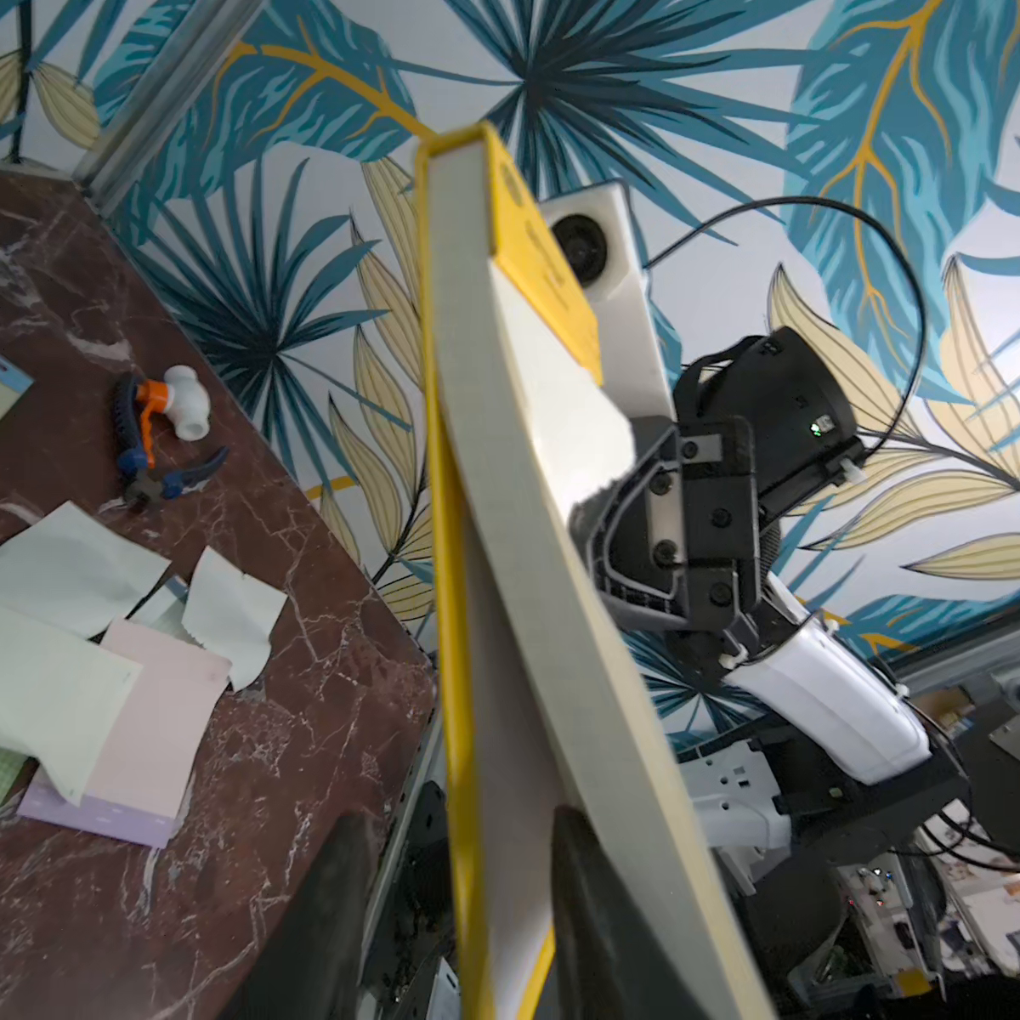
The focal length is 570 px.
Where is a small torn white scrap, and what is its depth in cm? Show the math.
Position in the image: (235, 607)
Endpoints: (187, 598), (270, 647)
Span in the image = √((270 - 187)² + (647 - 598)²) = 96 px
Actual span ≈ 8.7 cm
Distance from the camera = focal length × actual span / span in the image = 570 × 8.7 / 96 = 51.7 cm
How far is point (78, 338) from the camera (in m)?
0.542
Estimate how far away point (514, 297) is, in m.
0.094
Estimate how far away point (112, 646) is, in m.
0.401
